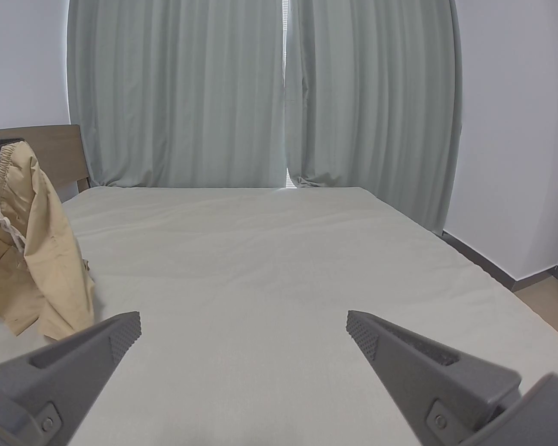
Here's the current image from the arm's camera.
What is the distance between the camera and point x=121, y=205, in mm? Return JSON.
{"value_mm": 992}
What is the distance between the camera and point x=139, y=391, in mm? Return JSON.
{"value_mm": 264}
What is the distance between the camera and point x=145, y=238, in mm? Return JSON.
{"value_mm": 715}
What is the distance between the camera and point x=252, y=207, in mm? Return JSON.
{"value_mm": 1080}
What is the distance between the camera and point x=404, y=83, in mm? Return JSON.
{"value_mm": 1243}
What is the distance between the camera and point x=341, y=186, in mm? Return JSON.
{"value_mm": 1538}
